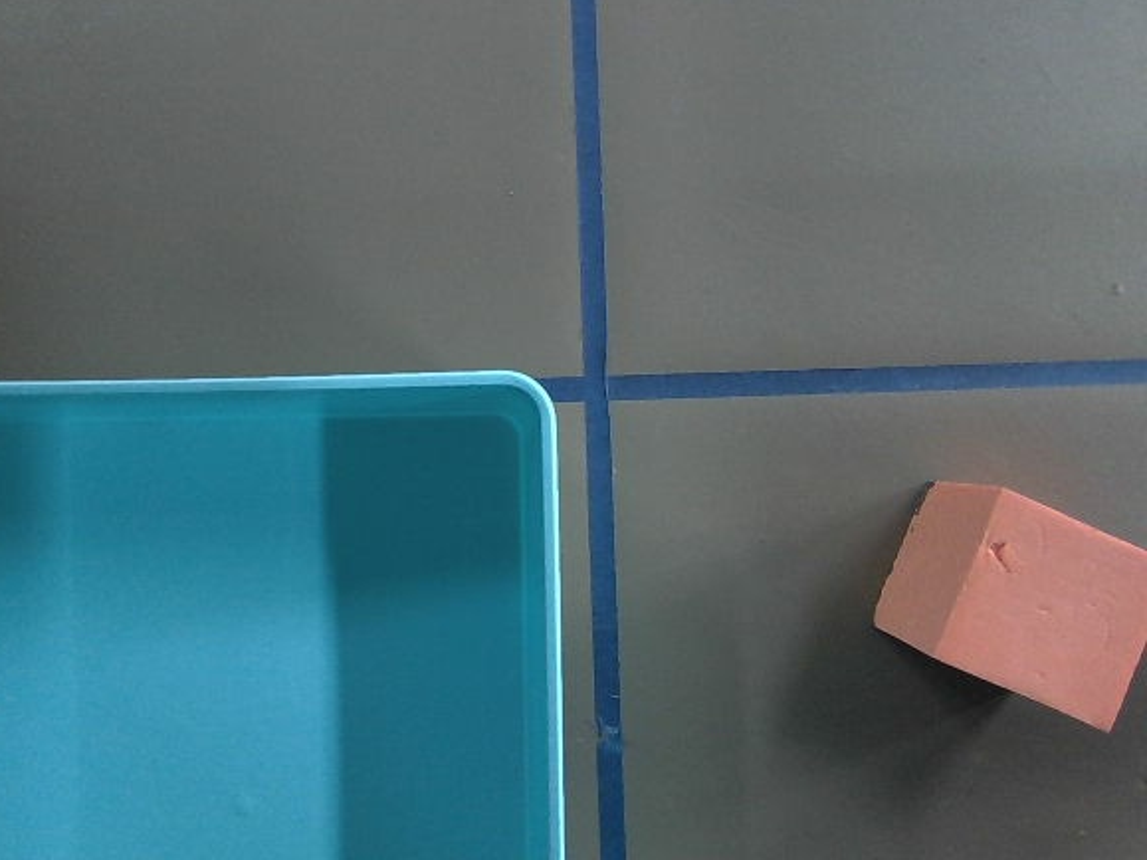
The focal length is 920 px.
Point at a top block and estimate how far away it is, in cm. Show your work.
Location: (1017, 593)
Edges: (988, 679), (1059, 513)
Span in the image = sqrt((1059 - 988)^2 + (679 - 513)^2) = 181 px
Physical span ≈ 5.9 cm
Distance from the camera = focal length * physical span / span in the image = 920 * 5.9 / 181 = 30.0 cm
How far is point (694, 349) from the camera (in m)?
0.368
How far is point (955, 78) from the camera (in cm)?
37.0
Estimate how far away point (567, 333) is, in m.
0.369
